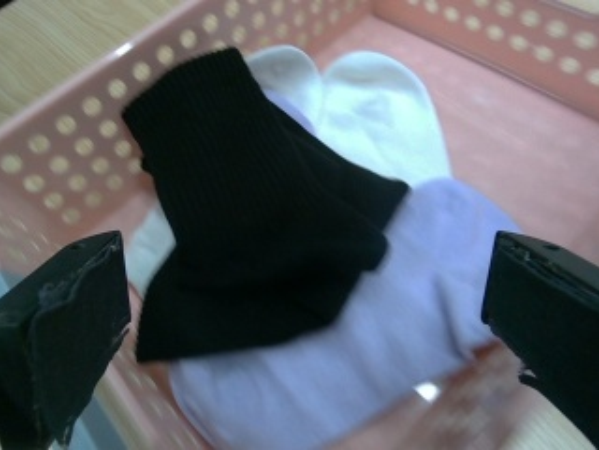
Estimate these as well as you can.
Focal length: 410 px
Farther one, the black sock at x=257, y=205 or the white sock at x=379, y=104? the white sock
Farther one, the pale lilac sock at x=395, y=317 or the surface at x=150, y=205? the surface at x=150, y=205
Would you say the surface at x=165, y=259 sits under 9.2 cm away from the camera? no
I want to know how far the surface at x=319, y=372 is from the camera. around 17.9 cm
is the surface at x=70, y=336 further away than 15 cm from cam no
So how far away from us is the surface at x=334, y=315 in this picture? around 18.1 cm
